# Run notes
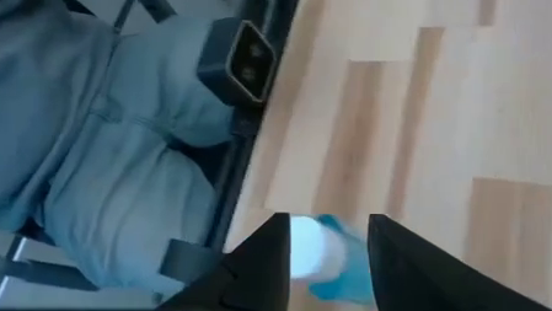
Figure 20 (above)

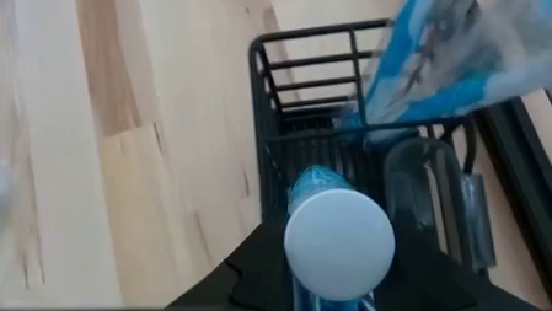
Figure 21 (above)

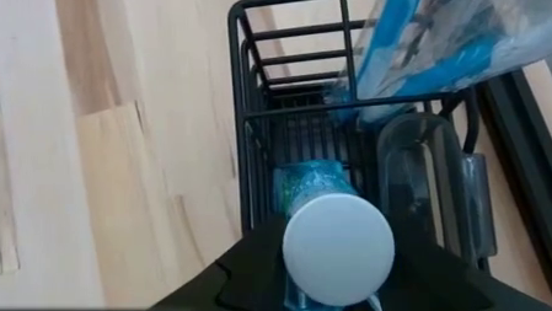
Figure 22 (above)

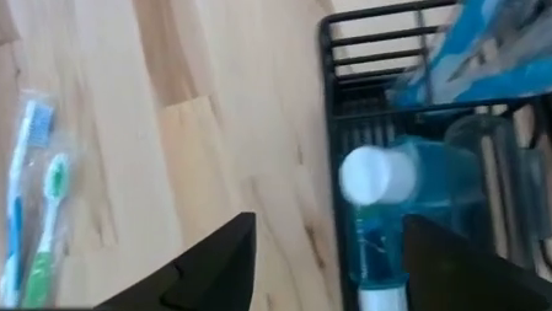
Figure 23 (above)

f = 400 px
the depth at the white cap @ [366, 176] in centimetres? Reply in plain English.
About 15.3 centimetres from the camera.
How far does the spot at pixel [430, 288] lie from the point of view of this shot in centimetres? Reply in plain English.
Maybe 8.4 centimetres.
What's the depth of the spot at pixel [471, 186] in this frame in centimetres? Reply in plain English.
Roughly 15.7 centimetres.
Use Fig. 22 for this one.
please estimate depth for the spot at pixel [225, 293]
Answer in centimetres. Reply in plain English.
Somewhere near 6.4 centimetres.
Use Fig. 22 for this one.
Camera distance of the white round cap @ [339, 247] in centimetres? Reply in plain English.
Estimated at 7.9 centimetres.
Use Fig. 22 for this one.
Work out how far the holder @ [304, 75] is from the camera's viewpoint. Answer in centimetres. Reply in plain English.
Looks like 21.6 centimetres.
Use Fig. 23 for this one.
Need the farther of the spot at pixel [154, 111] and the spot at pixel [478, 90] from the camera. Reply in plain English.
The spot at pixel [154, 111] is farther.
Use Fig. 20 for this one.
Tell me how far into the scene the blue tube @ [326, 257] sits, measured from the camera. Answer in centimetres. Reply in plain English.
The camera is 14.5 centimetres from the blue tube @ [326, 257].
